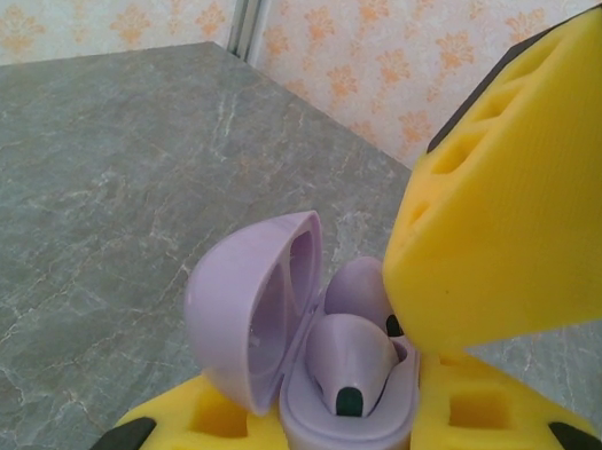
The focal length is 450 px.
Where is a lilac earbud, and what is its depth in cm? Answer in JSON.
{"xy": [352, 358], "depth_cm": 6.6}
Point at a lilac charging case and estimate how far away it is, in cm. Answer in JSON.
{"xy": [255, 293], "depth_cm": 6.0}
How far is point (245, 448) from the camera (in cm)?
5.7
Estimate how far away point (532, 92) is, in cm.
7.3
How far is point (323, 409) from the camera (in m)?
0.062
